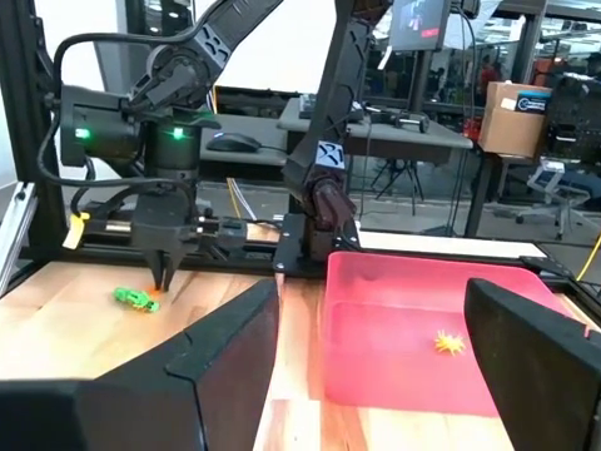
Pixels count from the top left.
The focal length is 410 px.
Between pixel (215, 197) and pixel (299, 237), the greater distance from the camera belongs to pixel (215, 197).
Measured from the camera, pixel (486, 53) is 3.30 meters away.
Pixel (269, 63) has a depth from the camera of 2.87 meters.
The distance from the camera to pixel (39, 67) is 0.49 meters.
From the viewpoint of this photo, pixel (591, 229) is 3.14 meters away.
